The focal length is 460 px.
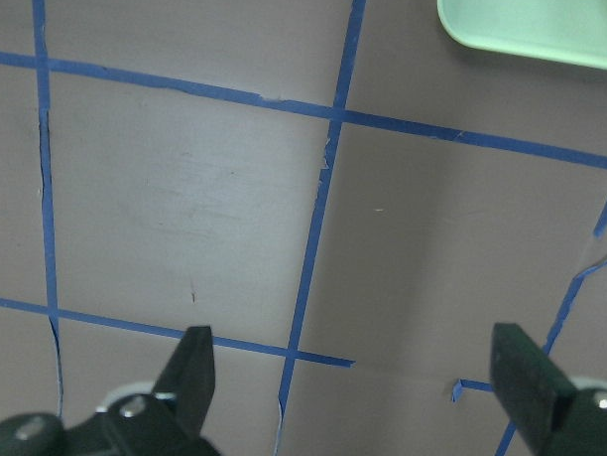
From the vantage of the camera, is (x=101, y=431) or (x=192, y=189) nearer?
(x=101, y=431)

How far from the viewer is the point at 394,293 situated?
0.426 meters

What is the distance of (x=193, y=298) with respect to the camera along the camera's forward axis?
0.444m

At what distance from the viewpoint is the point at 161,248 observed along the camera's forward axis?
16.75 inches

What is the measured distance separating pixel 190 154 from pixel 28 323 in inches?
9.94

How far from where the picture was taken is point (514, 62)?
1.131ft

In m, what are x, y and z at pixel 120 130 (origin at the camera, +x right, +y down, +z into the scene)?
(-0.151, -0.081, 0.388)

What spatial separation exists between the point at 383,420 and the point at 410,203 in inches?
9.44

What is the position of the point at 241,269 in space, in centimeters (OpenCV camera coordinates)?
(-5.7, 3.8, 42.8)

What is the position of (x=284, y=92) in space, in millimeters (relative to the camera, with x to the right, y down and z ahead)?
(-15, -107, 367)

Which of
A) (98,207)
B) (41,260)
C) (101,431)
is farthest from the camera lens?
(41,260)

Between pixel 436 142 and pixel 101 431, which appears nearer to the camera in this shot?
pixel 101 431

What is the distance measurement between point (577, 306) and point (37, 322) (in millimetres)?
519

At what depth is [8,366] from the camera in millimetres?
495

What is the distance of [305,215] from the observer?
403 mm

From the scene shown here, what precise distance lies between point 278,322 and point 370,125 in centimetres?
20.4

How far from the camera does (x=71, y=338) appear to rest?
47.4 centimetres

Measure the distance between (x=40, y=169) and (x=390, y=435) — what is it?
0.427 metres

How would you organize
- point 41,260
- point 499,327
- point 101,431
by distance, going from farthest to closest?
1. point 41,260
2. point 499,327
3. point 101,431

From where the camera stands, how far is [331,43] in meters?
0.350

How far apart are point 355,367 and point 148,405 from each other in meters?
0.382

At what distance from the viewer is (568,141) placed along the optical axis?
36.3cm

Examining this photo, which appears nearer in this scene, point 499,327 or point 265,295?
point 499,327
